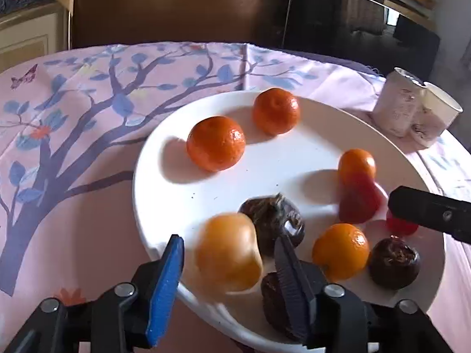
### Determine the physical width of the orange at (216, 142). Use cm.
4.5 centimeters

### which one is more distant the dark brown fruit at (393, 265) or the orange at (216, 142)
the orange

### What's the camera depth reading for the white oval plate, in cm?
17.8 centimeters

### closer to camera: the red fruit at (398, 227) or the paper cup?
the red fruit

